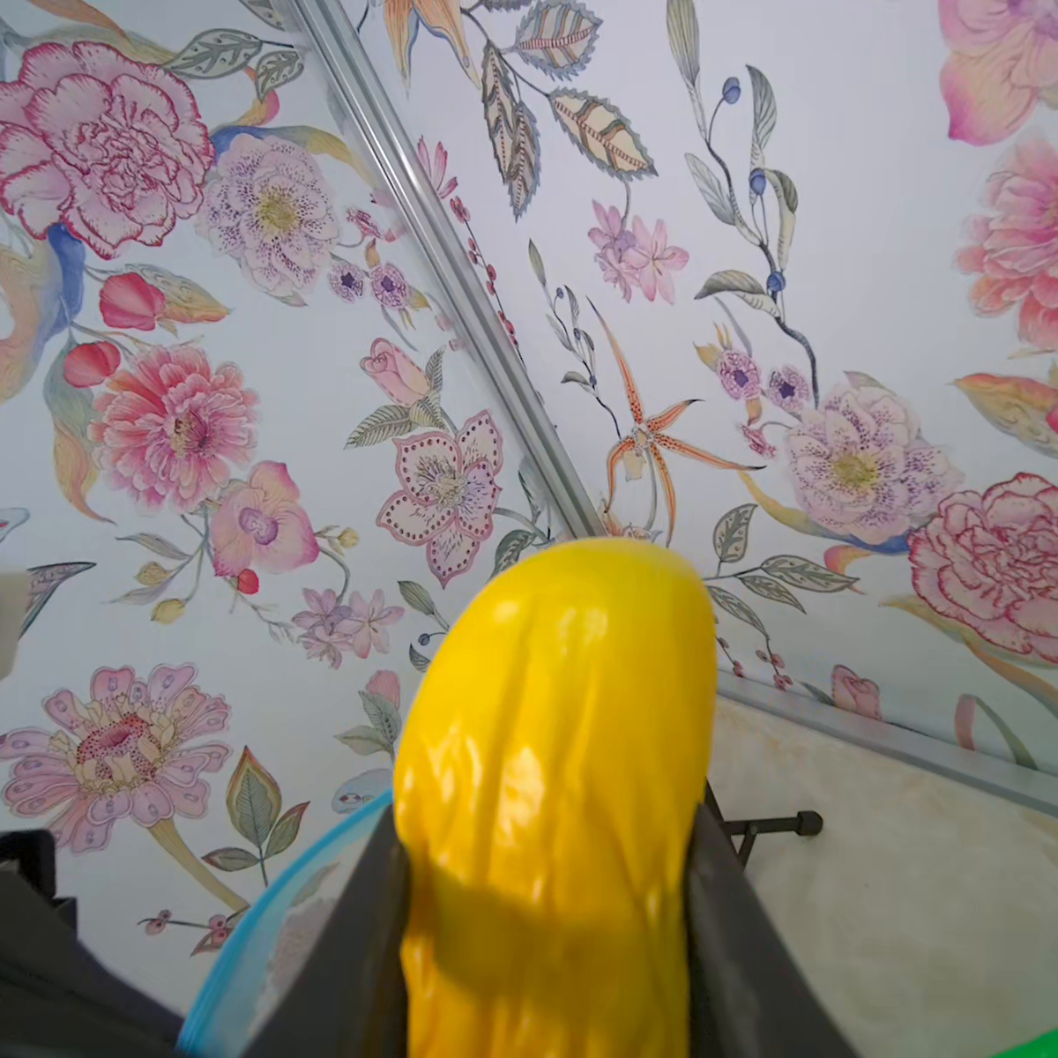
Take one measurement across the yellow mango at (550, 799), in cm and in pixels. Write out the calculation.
True size ≈ 4.1 cm
Endpoints: (395, 794), (697, 804)
Size in the image = √((697 − 395)² + (804 − 794)²) = 302 px
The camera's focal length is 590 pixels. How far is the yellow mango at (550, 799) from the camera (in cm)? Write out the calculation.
Distance from the camera = focal length × true size / size in the image = 590 × 4.1 / 302 = 8.0 cm
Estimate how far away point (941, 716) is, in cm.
46.7
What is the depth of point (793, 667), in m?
0.575
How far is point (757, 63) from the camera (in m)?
0.322
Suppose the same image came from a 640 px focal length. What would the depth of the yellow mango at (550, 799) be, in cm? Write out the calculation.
Distance from the camera = focal length × true size / size in the image = 640 × 4.1 / 302 = 8.7 cm
